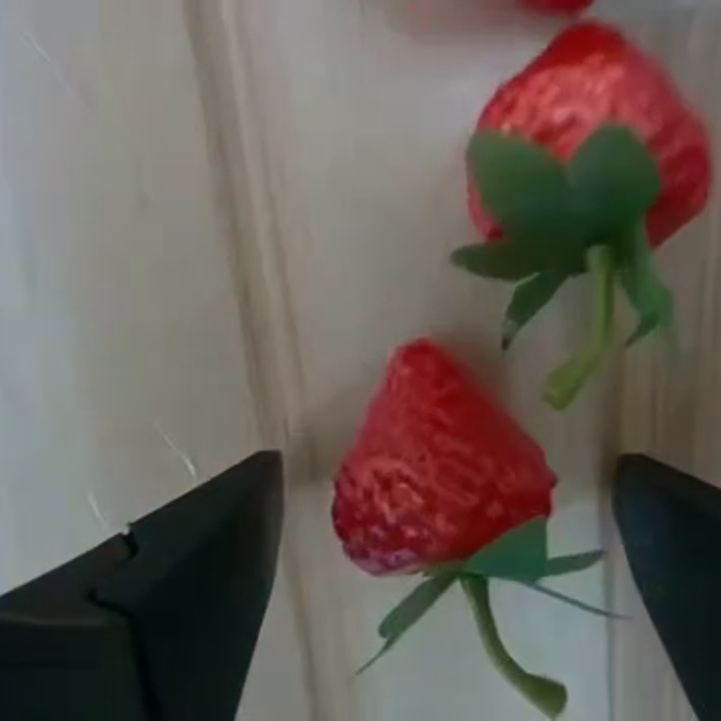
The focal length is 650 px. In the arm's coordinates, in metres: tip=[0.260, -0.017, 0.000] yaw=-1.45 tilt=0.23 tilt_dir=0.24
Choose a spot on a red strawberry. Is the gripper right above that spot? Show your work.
Red strawberry: pixel (435, 481)
Where the gripper would land: (452, 480)
Offset right in the image: about -0.004 m
Offset up in the image: about 0.007 m
Image right, in the arm's axes = (cos(yaw), sin(yaw)) = (cos(-1.45), sin(-1.45)) = (0.121, -0.993)
Image up, in the arm's axes = (-sin(yaw), cos(yaw)) = (0.993, 0.121)
Move = offset right * image right + offset up * image up = -0.004 * (0.121, -0.993) + 0.007 * (0.993, 0.121) = (0.006, 0.005) m
Goal = tip + move = (0.260, -0.017) + (0.006, 0.005) = (0.266, -0.012) m
Length of the move = sqrt(0.006^2 + 0.005^2) = 0.008 m
Lined up (within 0.02 m)? 0.008 < 0.02, so yes
